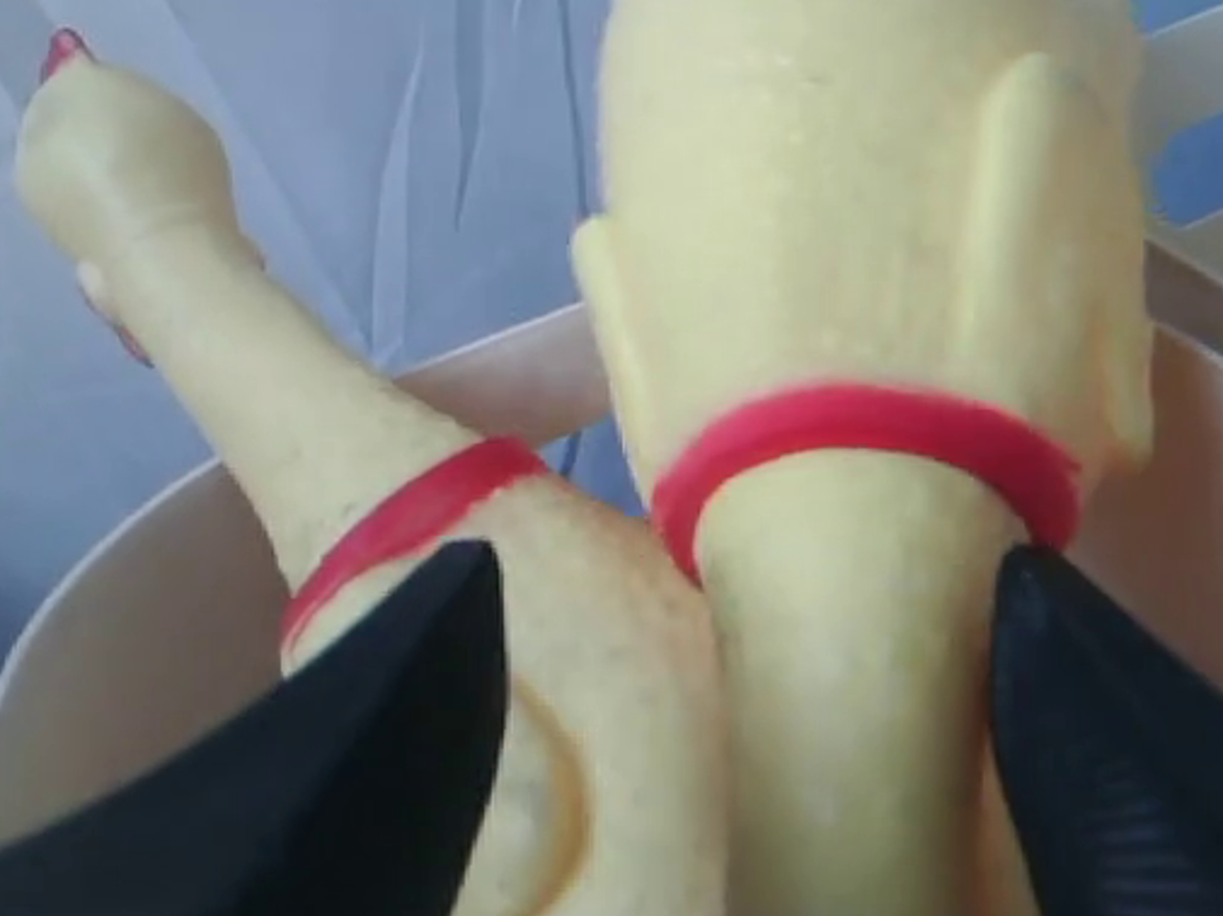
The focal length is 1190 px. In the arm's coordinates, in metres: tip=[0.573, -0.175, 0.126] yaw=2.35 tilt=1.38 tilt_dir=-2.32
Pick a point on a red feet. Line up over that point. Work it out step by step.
Red feet: at (66, 44)
Where the gripper would land: (756, 628)
Error right in the picture ≈ -0.135 m
Error up in the picture ≈ 0.150 m
Picture right, in the arm's axes = (cos(yaw), sin(yaw)) = (cos(2.35), sin(2.35)) = (-0.703, 0.711)
Picture up, in the arm's axes = (-sin(yaw), cos(yaw)) = (-0.711, -0.703)
Move = error right · picture right + error up · picture up = -0.135 · (-0.703, 0.711) + 0.150 · (-0.711, -0.703) = (-0.012, -0.201) m
Goal = tip + move = (0.573, -0.175) + (-0.012, -0.201) = (0.561, -0.376) m
Distance to move = √((-0.012)² + (-0.201)²) = 0.201 m
Lined up before the move (within 0.02 m)? 0.201 ≥ 0.02, so no
